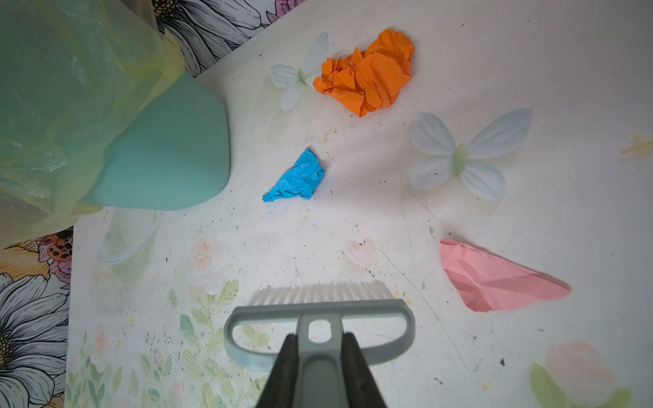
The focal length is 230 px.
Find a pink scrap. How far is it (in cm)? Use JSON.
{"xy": [495, 279], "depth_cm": 21.2}
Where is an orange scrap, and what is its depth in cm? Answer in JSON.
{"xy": [368, 72], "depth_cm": 27.5}
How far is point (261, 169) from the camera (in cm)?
35.4
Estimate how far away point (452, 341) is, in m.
0.224
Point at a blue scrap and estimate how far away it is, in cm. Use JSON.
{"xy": [295, 181], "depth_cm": 31.5}
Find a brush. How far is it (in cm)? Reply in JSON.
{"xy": [318, 310], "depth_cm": 11.3}
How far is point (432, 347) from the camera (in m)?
0.231
